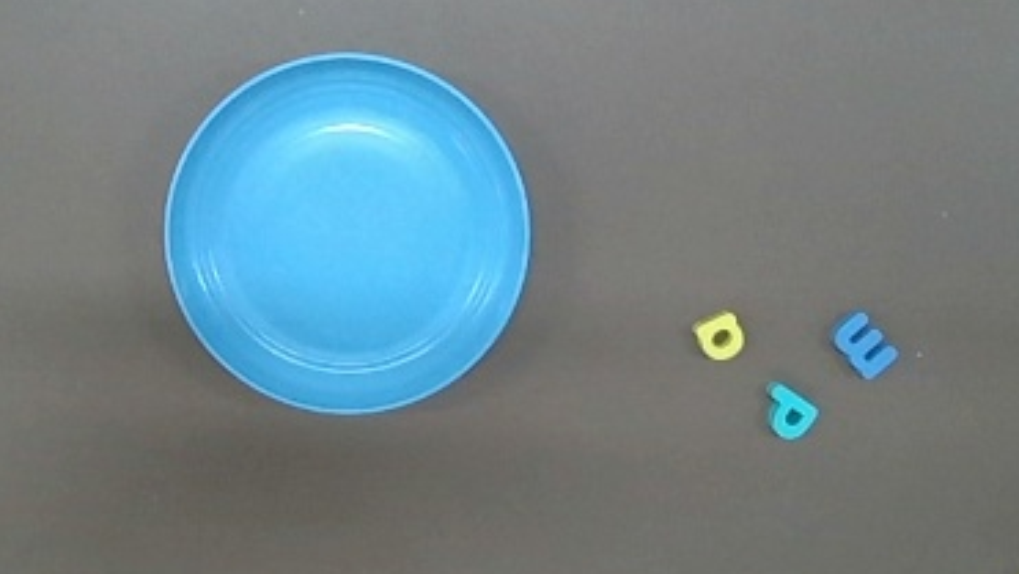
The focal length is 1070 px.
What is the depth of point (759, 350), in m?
0.615
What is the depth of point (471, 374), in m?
0.615
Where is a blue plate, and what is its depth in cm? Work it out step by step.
Position in the image: (347, 199)
Edges: (166, 234), (528, 234)
Apparent size = 528 − 166 = 362 px
Real size ≈ 19.7 cm
Distance from the camera = focal length × real size ÷ apparent size = 1070 × 19.7 ÷ 362 = 58.2 cm
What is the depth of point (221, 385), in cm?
61.3
